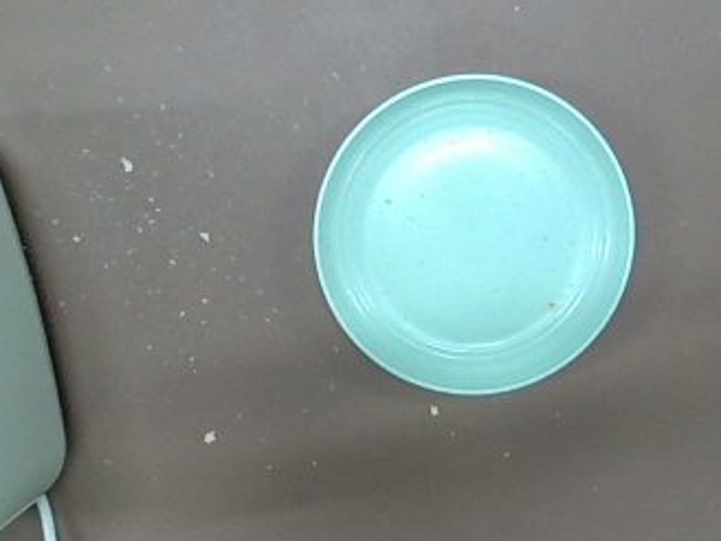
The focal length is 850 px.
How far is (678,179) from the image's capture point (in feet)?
1.750

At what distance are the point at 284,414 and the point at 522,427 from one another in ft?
0.521

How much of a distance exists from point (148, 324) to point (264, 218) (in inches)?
4.09

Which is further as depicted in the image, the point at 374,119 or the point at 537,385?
the point at 537,385

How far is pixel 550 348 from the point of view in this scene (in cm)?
53.9

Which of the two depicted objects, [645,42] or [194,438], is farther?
[194,438]

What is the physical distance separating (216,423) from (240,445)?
0.072 ft

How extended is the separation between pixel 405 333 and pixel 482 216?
0.295 feet

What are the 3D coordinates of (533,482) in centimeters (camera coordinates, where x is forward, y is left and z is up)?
(56.5, -11.7, -14.4)

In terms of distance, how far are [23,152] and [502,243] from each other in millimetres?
308

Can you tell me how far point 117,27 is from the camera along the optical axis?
0.544 m

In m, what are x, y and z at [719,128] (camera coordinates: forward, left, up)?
(0.528, -0.228, 0.090)

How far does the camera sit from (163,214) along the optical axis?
0.557 metres

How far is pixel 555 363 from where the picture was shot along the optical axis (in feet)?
1.755

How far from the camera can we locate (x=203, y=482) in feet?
1.901

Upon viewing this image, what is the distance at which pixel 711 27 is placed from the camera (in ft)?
1.708

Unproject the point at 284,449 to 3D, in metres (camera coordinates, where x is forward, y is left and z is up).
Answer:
(0.573, 0.050, -0.121)

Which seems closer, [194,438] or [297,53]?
[297,53]

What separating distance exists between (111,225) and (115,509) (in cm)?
19.3

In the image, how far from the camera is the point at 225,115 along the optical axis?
1.793ft

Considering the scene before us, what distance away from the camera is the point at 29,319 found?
542 mm
